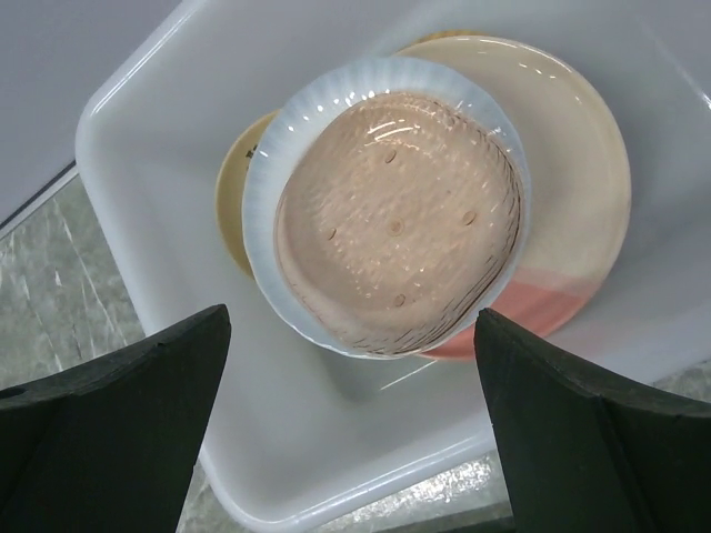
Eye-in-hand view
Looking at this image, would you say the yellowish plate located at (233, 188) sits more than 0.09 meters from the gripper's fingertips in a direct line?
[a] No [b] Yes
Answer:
b
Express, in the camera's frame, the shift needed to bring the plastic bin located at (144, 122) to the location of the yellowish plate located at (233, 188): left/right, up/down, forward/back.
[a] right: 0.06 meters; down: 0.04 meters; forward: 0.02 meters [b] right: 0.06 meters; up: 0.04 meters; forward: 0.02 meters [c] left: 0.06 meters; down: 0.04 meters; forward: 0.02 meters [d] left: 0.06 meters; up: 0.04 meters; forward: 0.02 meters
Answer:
a
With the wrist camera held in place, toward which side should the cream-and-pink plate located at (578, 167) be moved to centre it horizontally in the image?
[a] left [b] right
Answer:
a
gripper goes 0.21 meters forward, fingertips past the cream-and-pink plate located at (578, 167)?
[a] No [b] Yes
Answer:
b
